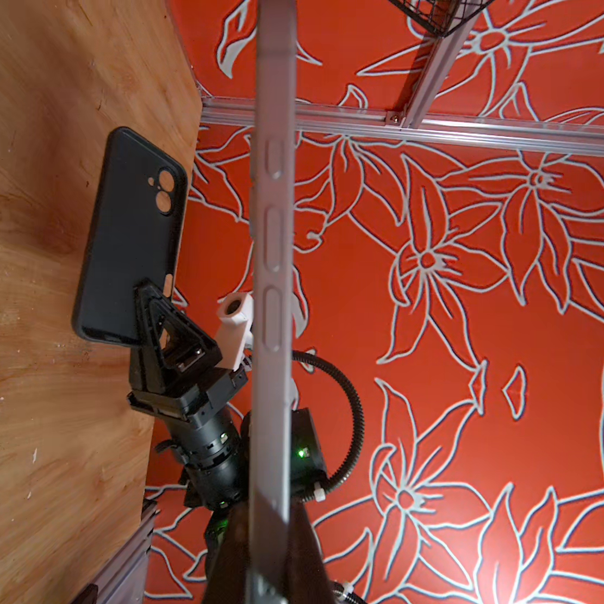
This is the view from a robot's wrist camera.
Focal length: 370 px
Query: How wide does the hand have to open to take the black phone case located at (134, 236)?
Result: Probably around 2.9 in.
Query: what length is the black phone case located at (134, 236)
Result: It's 5.9 in long.
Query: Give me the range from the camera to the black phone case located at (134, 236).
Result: The camera is 11.3 in from the black phone case located at (134, 236).
